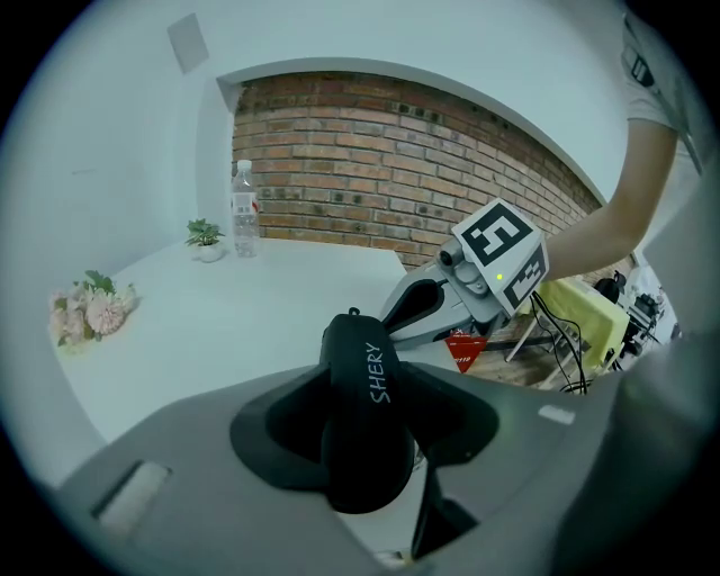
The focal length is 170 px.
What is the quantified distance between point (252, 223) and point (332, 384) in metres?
0.393

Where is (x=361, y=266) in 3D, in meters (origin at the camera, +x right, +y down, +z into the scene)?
(-0.001, -0.046, 0.409)

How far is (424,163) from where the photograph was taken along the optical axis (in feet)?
1.929

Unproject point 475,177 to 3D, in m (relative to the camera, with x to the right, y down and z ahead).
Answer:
(0.508, -0.486, 0.604)

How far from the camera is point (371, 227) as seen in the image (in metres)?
0.712

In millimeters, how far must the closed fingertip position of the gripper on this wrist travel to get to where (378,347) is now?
11

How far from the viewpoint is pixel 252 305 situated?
0.743ft

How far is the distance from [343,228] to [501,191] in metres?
0.790

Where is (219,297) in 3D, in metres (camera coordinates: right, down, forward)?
(-0.230, 0.020, 0.227)

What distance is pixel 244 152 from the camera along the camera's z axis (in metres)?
0.523

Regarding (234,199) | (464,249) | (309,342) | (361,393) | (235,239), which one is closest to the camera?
(361,393)

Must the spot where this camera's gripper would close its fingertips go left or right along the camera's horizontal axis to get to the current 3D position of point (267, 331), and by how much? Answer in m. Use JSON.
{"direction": "left", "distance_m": 0.125}

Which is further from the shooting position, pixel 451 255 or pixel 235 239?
pixel 235 239

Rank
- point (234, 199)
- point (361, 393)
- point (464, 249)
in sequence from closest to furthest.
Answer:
point (361, 393) < point (464, 249) < point (234, 199)

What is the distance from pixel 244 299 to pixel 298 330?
113 mm

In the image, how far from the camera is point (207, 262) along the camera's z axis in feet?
1.052

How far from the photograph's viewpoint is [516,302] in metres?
0.110

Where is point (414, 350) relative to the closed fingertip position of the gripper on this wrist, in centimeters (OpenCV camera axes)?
(5.7, 2.8, 8.8)

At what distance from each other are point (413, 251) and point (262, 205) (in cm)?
71.1

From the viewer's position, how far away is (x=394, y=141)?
0.546 metres

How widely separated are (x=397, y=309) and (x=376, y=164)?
64.4 centimetres

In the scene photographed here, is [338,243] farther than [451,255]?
Yes

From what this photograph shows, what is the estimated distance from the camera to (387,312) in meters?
0.201

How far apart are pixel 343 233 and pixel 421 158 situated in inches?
18.01

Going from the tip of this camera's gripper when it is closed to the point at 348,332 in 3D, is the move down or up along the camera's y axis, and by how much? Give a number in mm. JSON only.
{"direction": "up", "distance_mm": 18}

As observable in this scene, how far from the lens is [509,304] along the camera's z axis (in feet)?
0.361

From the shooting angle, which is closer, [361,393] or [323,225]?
[361,393]
